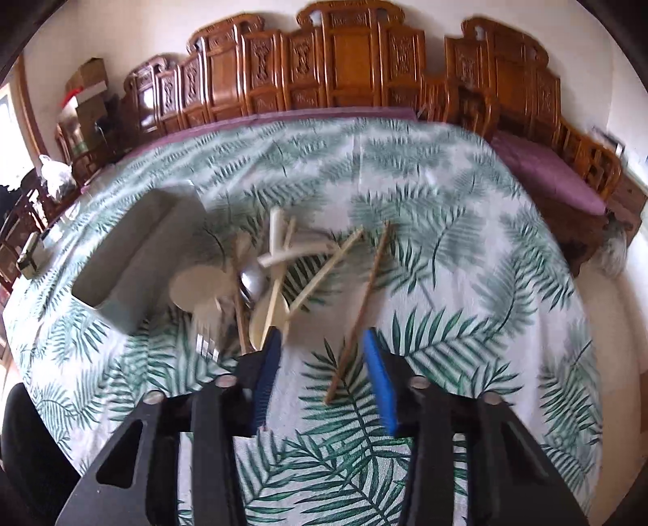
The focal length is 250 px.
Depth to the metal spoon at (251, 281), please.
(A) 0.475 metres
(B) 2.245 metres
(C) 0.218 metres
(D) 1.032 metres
C
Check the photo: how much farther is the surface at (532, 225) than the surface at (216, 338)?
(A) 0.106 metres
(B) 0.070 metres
B
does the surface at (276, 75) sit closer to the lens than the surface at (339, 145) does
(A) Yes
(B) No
B
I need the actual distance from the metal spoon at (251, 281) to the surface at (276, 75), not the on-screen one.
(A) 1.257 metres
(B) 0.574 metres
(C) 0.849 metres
A
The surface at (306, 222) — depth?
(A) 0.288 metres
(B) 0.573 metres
A
